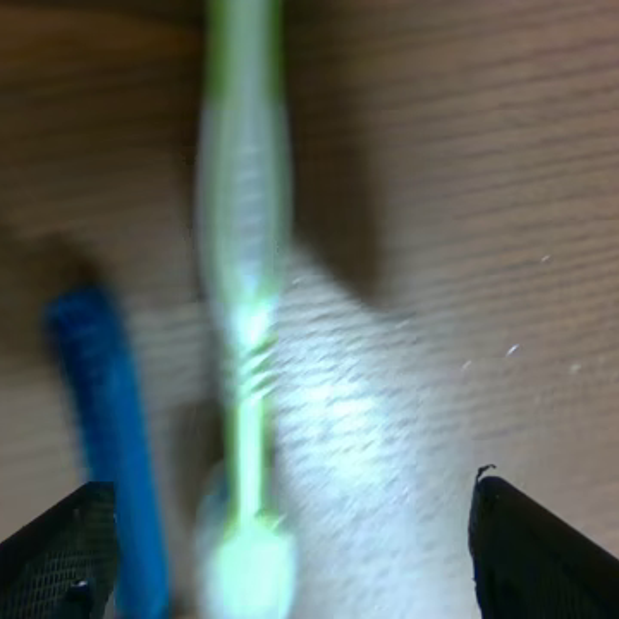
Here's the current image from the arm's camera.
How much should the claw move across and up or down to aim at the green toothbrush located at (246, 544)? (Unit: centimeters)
Left 0.7 cm / down 2.9 cm
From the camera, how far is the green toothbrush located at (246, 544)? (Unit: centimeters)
12.4 cm
